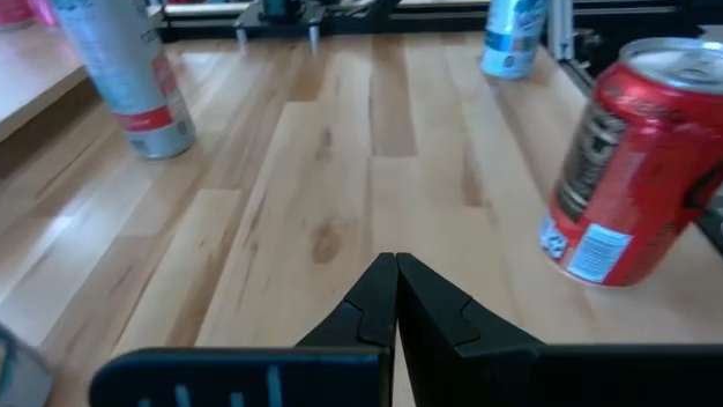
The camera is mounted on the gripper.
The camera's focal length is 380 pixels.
the spot at pixel (681,118) depth (from camera): 14.6 centimeters.
closer: the spot at pixel (265,282) or the spot at pixel (230,39): The spot at pixel (265,282).
depth order the spot at pixel (446,308) vs the spot at pixel (165,305) - farther: The spot at pixel (165,305).
the spot at pixel (133,294) depth (from camera): 22.8 centimeters.
the spot at pixel (401,162) range from camera: 31.7 centimeters.
